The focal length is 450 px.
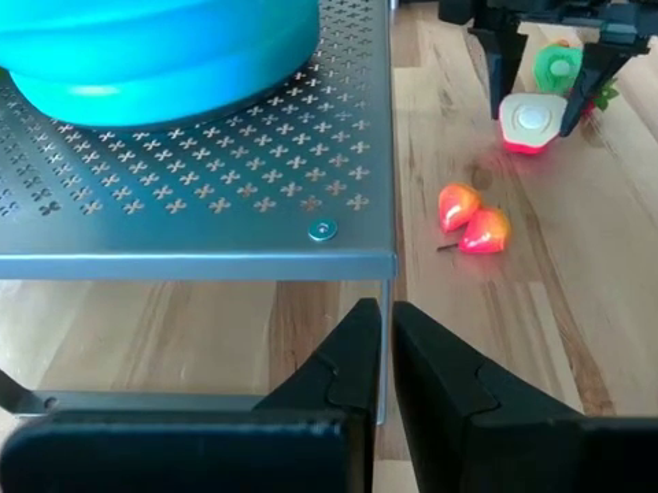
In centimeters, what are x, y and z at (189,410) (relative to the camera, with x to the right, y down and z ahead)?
(-7.7, 9.1, 24.8)

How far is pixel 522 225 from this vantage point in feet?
1.05

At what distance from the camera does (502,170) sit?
0.37 m

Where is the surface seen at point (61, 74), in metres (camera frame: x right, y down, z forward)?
(-0.094, -0.060, 0.158)

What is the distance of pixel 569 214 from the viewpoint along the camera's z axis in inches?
12.74

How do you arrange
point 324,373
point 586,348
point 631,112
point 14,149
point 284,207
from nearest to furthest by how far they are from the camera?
point 324,373 → point 284,207 → point 14,149 → point 586,348 → point 631,112

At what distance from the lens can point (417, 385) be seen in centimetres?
7.8

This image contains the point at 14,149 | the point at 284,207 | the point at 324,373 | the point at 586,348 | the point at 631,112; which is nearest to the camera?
the point at 324,373

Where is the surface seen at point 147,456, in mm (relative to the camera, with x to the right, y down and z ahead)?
(-15, 17, 36)

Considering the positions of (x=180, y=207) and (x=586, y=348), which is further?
(x=586, y=348)

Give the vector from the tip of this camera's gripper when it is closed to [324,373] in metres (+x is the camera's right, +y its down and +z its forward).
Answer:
(-0.014, 0.000, -0.040)

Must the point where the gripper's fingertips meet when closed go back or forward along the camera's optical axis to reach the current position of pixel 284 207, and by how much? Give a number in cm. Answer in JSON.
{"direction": "forward", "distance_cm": 4.1}

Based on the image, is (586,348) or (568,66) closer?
(586,348)

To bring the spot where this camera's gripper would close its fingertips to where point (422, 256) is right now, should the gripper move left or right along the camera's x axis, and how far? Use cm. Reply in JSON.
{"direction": "right", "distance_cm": 5.2}

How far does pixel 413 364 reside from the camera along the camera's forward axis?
0.264 ft

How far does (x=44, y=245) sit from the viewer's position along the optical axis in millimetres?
150

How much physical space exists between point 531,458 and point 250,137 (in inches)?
6.37

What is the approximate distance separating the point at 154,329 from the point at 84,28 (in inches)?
7.82

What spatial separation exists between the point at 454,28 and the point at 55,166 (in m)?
0.54

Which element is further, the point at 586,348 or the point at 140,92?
the point at 586,348

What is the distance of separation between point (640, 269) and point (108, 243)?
30.9cm

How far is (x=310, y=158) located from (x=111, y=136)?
0.298ft

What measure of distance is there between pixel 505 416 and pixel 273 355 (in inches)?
8.80

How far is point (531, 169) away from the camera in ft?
1.20

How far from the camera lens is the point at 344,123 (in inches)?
7.13

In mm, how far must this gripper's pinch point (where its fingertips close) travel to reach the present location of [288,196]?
64

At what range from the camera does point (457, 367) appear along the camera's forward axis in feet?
0.23
